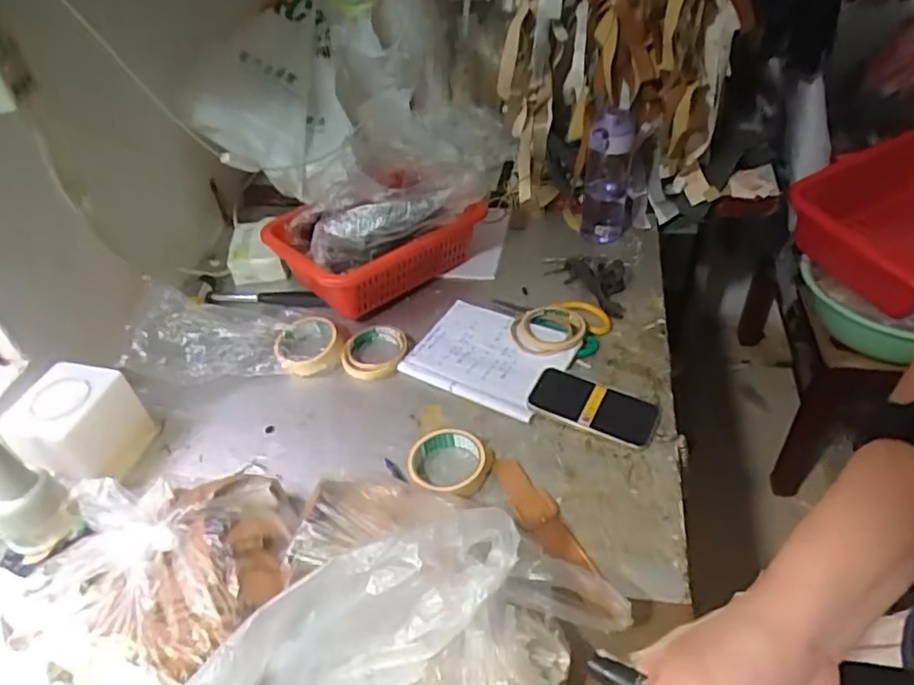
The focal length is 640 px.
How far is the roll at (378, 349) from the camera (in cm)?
92.4
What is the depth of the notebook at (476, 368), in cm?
90.9
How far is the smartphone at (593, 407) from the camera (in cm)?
82.0
